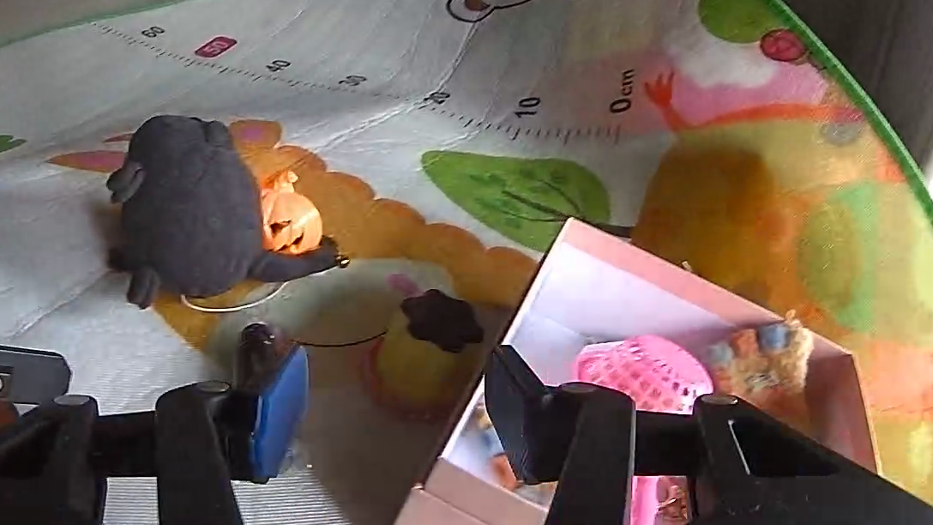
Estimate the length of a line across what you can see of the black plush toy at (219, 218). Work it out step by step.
Real size: about 8.0 cm
Opposite edges: (200, 120), (233, 285)
Size in the image = sqrt((233 - 200)^2 + (285 - 120)^2) = 168 px
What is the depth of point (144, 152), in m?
0.279
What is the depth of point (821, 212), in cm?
37.2
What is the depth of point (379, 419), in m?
0.279
